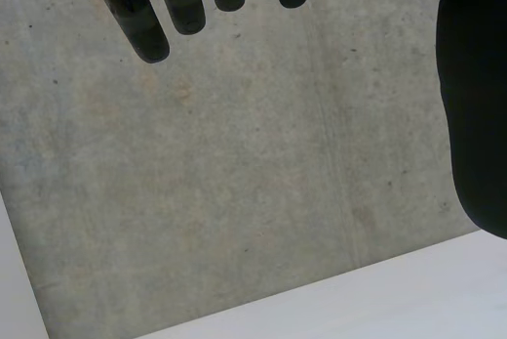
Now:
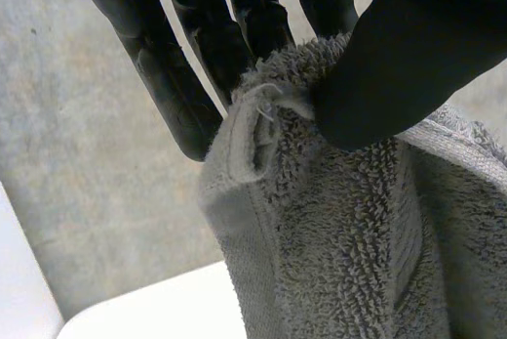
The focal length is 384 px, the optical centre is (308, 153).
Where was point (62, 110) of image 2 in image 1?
[75, 157]
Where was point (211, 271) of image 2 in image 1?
[210, 321]
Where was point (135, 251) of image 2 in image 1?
[135, 298]
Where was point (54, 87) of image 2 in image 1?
[69, 134]
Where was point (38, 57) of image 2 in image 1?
[57, 105]
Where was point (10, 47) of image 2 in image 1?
[32, 96]
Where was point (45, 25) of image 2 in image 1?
[66, 76]
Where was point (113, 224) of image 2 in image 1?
[116, 269]
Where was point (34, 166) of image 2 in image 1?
[44, 209]
